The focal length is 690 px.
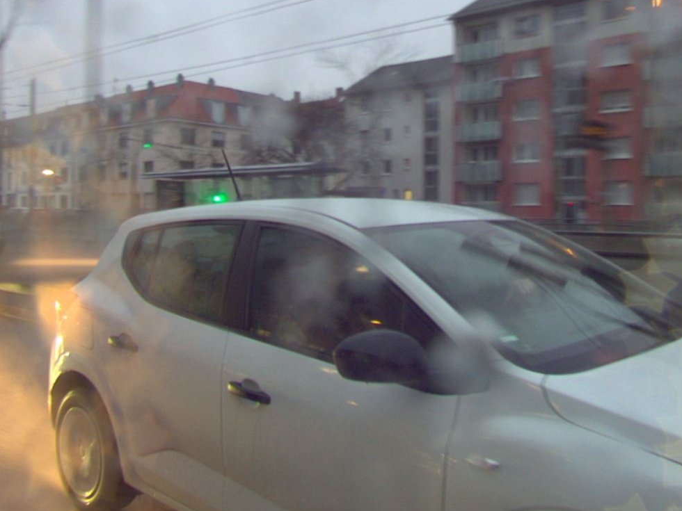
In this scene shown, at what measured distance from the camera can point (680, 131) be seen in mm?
37422

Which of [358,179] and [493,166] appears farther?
[358,179]

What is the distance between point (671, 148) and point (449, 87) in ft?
62.6

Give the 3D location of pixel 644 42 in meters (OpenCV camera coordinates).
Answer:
(17.11, -11.70, 37.87)

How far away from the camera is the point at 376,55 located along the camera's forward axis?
19.8 metres

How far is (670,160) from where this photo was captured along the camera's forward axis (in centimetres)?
3707

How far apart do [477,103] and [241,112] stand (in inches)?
1253

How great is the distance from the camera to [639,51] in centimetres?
3800

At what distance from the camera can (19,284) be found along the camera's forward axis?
1073 centimetres

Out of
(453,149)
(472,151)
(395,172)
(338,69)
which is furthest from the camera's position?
(395,172)

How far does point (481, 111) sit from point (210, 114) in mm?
31736

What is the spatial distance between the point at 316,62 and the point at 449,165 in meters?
33.9

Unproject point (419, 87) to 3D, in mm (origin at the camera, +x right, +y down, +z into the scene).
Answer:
(6463, -13163, 54970)

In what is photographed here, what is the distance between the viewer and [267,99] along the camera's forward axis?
78.7 metres

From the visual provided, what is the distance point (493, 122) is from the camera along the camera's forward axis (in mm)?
45773

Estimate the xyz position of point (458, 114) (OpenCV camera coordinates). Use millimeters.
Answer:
(8080, -9314, 46324)

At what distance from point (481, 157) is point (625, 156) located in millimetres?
10075

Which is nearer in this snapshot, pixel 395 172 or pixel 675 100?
pixel 675 100

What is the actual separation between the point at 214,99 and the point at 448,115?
2904 centimetres

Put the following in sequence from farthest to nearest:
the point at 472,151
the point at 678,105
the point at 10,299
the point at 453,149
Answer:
the point at 453,149, the point at 472,151, the point at 678,105, the point at 10,299

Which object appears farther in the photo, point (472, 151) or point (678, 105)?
point (472, 151)

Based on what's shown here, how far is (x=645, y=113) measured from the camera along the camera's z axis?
38016 millimetres

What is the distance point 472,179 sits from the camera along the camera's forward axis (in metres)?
45.5
